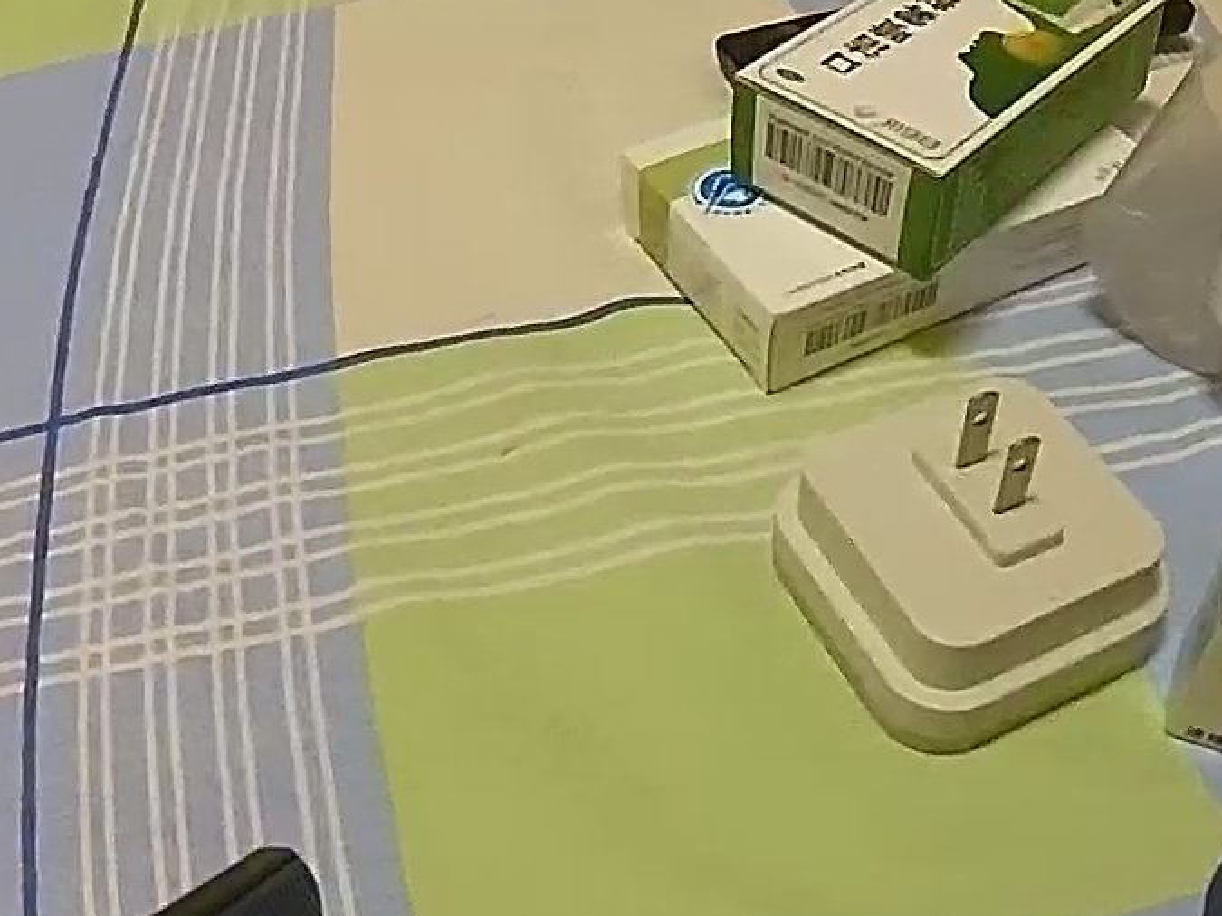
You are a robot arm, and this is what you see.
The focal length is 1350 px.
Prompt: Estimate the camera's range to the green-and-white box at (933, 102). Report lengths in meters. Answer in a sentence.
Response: The green-and-white box at (933, 102) appears at a camera distance of 0.285 m.

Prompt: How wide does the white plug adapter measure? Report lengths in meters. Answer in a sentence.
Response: The white plug adapter has a width of 0.064 m.

